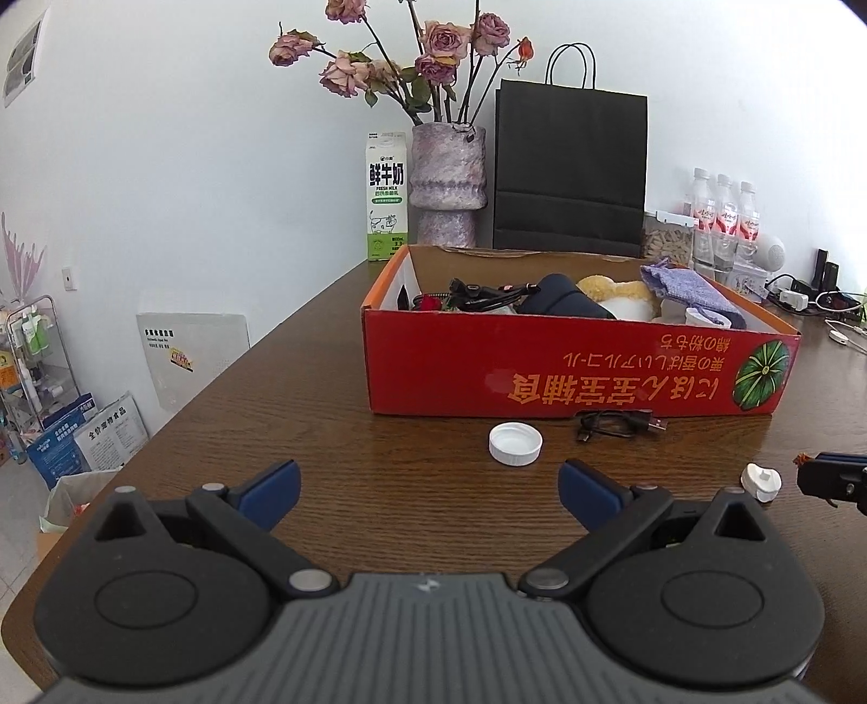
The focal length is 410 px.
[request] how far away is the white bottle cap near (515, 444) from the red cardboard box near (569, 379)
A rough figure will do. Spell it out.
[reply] Fifty-five millimetres.
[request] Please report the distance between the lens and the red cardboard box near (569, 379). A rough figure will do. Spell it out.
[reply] Two hundred thirty-five millimetres.
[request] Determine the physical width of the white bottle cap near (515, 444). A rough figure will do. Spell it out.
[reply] Thirty millimetres.
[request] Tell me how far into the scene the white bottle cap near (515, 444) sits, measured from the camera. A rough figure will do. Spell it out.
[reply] Two hundred sixteen millimetres.
